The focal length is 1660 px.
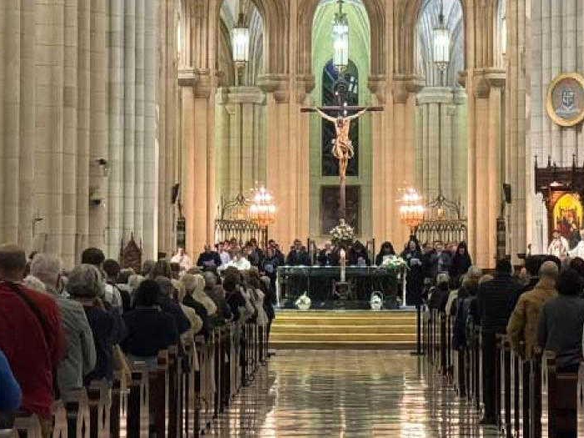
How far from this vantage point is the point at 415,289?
39364 millimetres

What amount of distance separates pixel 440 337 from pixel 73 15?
29.1 feet

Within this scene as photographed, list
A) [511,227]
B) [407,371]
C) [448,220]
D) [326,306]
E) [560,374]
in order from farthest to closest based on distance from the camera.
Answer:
[448,220], [511,227], [326,306], [407,371], [560,374]

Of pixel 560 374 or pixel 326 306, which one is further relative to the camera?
pixel 326 306

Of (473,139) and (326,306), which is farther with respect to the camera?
(473,139)

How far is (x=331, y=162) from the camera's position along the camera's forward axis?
62.4 metres

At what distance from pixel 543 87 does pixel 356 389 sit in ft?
58.7

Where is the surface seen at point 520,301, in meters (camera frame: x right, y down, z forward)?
(1.97, 0.71, 14.30)

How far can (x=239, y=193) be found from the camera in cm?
6000

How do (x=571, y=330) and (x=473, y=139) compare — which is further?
(x=473, y=139)

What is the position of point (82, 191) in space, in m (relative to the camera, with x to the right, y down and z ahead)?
(-3.78, -0.50, 30.14)

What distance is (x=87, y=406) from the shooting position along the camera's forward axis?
28.8ft

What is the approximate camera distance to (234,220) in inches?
2235

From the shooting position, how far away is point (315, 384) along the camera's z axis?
23376 millimetres

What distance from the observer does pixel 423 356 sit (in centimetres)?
2992

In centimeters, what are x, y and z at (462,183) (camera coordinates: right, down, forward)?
(622, -128, 6046)

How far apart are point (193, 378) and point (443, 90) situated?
1833 inches

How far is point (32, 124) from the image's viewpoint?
26002mm

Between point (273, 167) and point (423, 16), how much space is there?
40.5 ft

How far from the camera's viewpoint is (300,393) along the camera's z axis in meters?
21.8

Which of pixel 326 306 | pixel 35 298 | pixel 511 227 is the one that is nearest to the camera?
pixel 35 298

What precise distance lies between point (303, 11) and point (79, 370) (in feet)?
154

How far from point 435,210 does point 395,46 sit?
6813 mm
